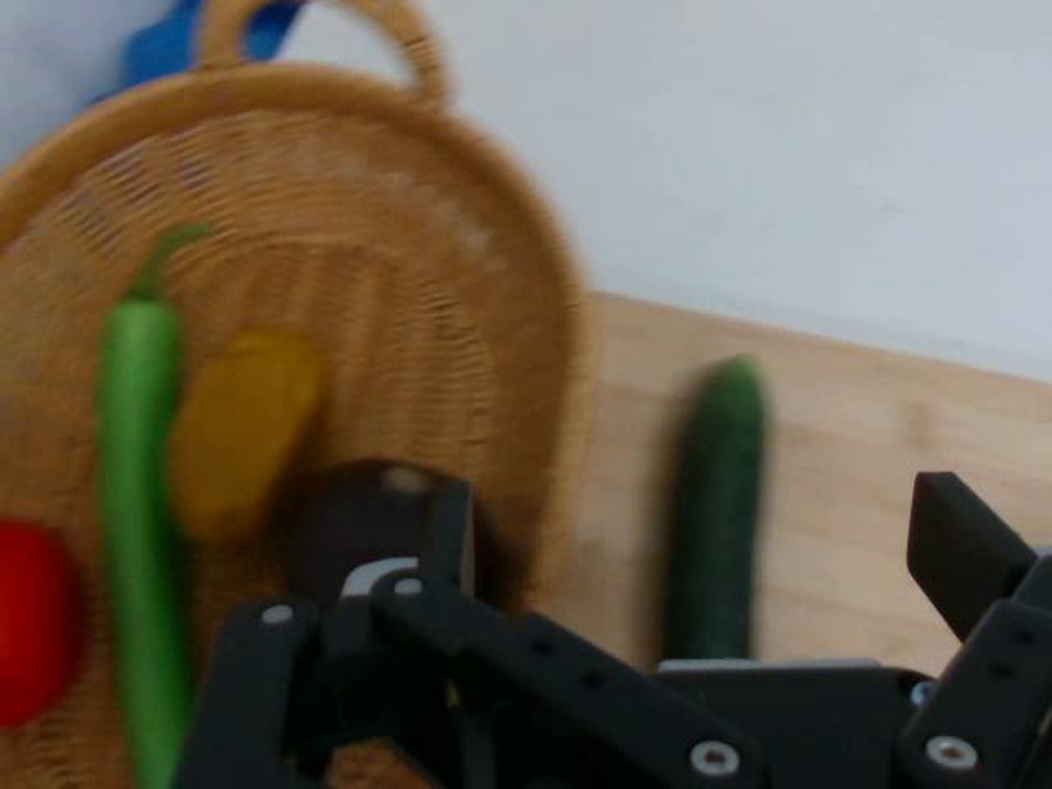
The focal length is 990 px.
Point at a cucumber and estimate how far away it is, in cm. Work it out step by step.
Location: (717, 464)
Opposite edges: (670, 505), (758, 511)
Apparent size = √((758 - 670)² + (511 - 505)²) = 88 px
Actual size ≈ 3.6 cm
Distance from the camera = focal length · actual size / apparent size = 990 · 3.6 / 88 = 40.5 cm
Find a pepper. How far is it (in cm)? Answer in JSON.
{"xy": [140, 346], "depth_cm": 40.5}
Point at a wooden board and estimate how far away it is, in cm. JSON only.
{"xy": [867, 418], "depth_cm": 42.6}
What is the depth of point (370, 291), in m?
0.443
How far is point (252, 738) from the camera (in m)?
0.105
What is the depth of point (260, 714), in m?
0.109
